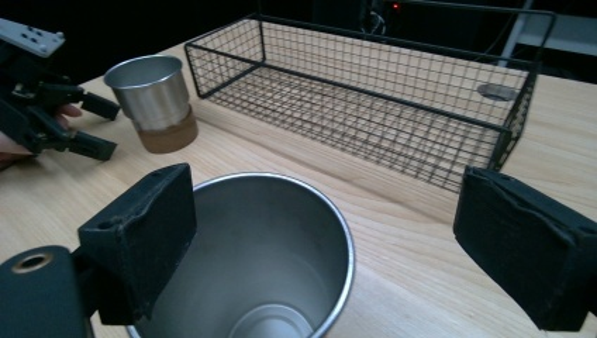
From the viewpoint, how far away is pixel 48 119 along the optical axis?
0.305 m

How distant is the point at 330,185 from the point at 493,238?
0.219 meters

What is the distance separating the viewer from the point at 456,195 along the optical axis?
277mm

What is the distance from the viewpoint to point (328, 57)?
0.523m

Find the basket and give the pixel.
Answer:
(366, 99)

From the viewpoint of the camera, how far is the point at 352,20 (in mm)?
1567

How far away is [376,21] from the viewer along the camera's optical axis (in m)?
1.768

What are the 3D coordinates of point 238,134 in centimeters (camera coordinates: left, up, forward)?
(7.0, 4.1, 36.4)

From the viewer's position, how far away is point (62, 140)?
303mm

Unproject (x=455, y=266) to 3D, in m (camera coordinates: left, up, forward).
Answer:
(-0.116, -0.073, 0.225)

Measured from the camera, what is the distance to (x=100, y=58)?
1085mm

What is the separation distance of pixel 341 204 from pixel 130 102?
9.04 inches

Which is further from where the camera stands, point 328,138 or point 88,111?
point 88,111

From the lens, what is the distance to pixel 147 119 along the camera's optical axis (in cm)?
31.7

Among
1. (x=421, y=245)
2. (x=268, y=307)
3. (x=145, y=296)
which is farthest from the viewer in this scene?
(x=421, y=245)

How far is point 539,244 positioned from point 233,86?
44.3 cm

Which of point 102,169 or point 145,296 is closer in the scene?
point 145,296

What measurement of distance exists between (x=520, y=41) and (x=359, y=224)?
1718 mm
